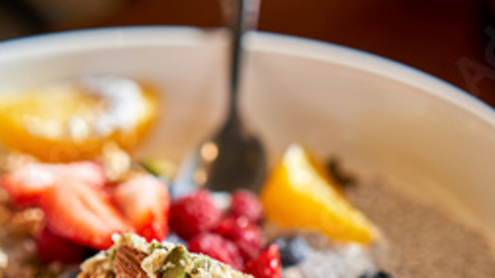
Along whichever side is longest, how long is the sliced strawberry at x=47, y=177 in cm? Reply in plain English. In real life, the sliced strawberry at x=47, y=177 is about 2.9 centimetres long.
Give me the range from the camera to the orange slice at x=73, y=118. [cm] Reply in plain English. The distance from the camera to the orange slice at x=73, y=118 is 42.6 centimetres.
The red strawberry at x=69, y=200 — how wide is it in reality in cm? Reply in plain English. To fit around the red strawberry at x=69, y=200, the fingers should spread 2.1 centimetres.
